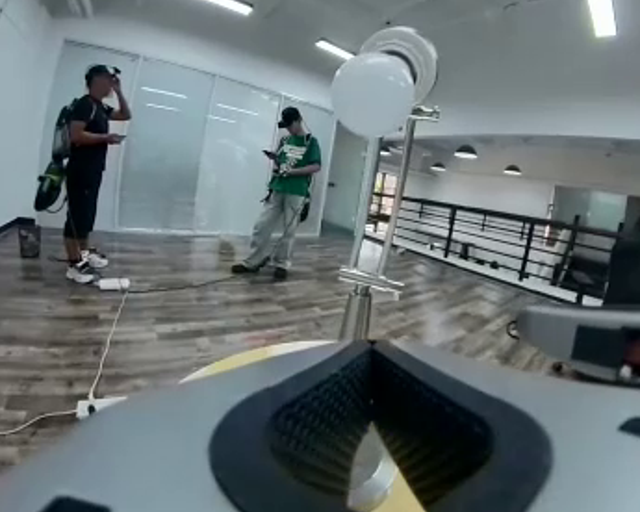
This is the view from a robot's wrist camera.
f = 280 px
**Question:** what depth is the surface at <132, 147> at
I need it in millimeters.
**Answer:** Looks like 3506 mm.

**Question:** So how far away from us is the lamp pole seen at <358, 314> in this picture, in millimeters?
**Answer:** Close to 267 mm.

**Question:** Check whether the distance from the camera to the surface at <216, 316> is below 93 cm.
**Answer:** no

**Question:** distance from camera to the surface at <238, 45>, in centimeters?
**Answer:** Approximately 366.4 cm.

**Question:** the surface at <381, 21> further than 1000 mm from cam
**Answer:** yes

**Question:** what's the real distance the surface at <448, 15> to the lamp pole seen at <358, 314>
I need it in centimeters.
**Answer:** Looks like 462.7 cm.

